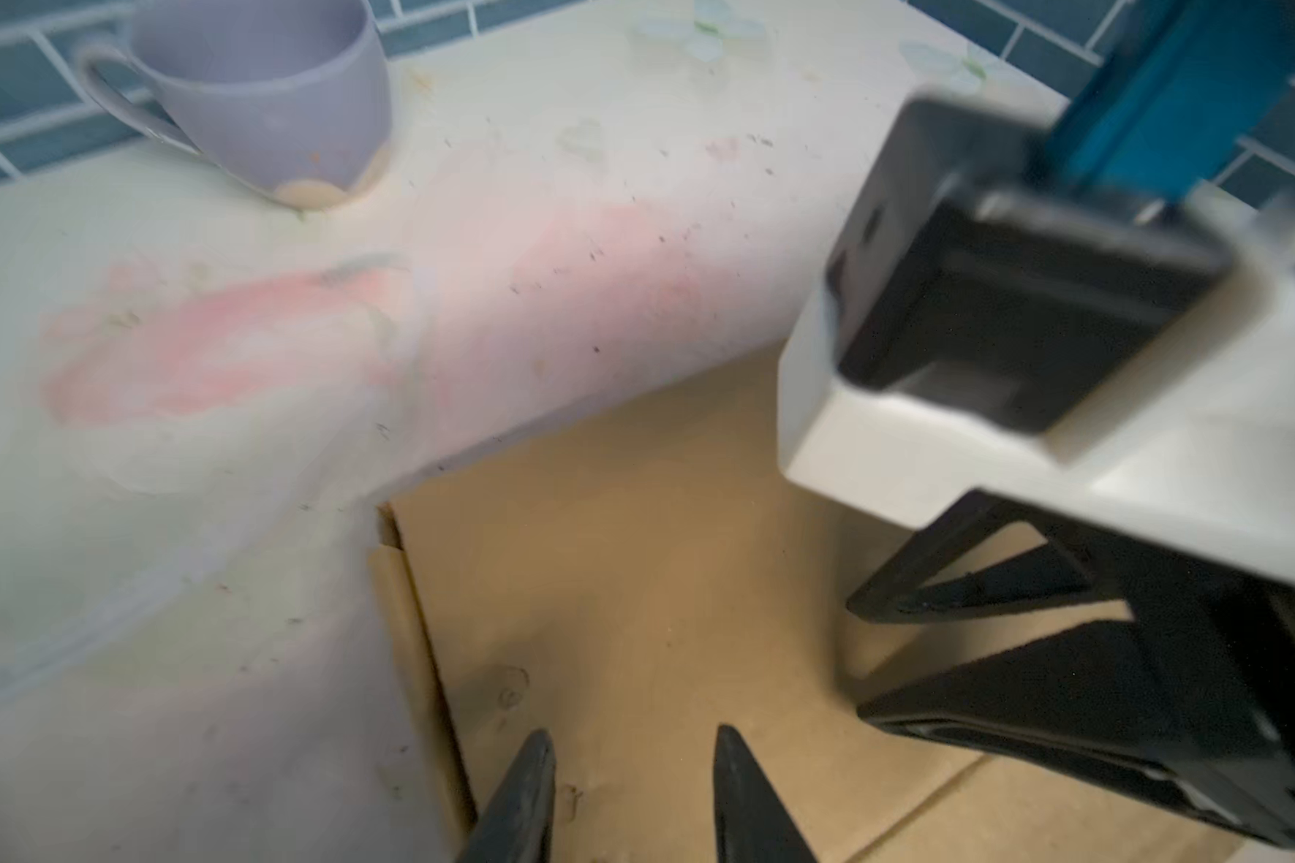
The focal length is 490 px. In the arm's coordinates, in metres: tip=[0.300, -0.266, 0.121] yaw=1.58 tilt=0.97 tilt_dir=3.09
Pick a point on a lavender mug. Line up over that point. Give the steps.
Lavender mug: at (259, 63)
Going straight down, the gripper lands at: (606, 751)
Gap right in the image ≈ -0.216 m
Gap up in the image ≈ 0.349 m
Image right, in the arm's axes = (cos(yaw), sin(yaw)) = (cos(1.58), sin(1.58)) = (-0.009, 1.000)
Image up, in the arm's axes = (-sin(yaw), cos(yaw)) = (-1.000, -0.009)
Move = gap right · image right + gap up · image up = -0.216 · (-0.009, 1.000) + 0.349 · (-1.000, -0.009) = (-0.347, -0.219) m
New position = tip + move = (0.300, -0.266) + (-0.347, -0.219) = (-0.047, -0.485) m
Distance to move = √((-0.347)² + (-0.219)²) = 0.410 m
Lined up already (within 0.02 m)? 0.410 ≥ 0.02, so no
